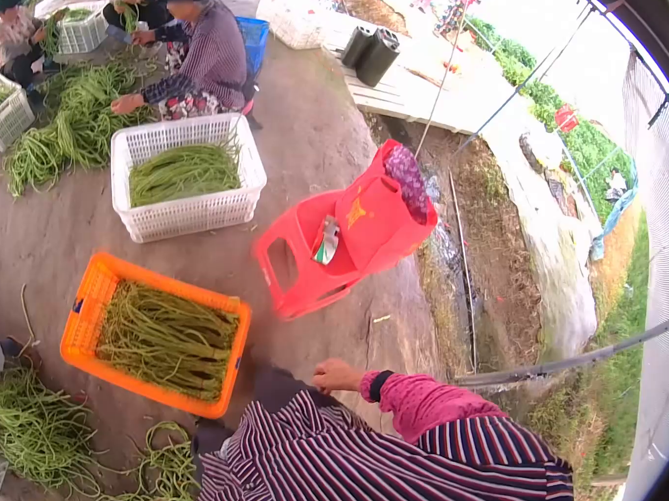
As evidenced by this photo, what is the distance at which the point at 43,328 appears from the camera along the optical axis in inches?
32.78

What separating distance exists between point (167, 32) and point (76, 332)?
1.398 meters

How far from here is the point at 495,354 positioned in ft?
8.334

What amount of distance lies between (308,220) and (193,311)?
55.6 cm

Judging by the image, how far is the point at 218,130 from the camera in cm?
124.4

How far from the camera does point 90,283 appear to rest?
0.778 m

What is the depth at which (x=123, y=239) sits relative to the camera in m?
1.123

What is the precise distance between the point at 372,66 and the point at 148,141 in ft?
5.932

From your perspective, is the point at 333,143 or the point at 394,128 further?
the point at 394,128

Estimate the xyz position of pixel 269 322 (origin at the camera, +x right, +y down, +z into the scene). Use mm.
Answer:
(-270, 313, 1254)

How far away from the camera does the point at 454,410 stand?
11.83 inches

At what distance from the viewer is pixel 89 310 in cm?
79.5

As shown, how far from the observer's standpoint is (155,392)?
806 millimetres

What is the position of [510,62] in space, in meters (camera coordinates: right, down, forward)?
(3.105, -2.876, 3.585)

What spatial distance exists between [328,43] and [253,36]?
3.050ft

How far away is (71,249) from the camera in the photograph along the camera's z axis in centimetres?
100.9

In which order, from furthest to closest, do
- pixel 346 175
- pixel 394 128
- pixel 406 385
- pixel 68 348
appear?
pixel 394 128 → pixel 346 175 → pixel 68 348 → pixel 406 385

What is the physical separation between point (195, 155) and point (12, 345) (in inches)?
50.68

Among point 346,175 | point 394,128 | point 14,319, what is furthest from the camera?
point 394,128

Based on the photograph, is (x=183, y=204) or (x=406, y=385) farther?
(x=183, y=204)

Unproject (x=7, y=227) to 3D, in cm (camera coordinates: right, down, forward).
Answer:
(-166.3, -7.9, 84.8)

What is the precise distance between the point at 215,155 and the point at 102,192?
62.8 cm

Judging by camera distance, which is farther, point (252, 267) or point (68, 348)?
point (252, 267)
